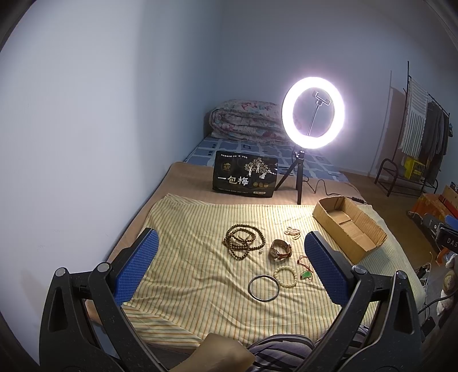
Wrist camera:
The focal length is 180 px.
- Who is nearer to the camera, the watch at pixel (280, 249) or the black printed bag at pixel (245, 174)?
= watch
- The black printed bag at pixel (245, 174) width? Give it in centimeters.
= 15.5
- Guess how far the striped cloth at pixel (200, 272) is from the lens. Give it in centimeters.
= 36.0
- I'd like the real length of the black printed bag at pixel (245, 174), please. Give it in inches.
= 9.4
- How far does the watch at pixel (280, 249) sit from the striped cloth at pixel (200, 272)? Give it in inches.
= 8.6
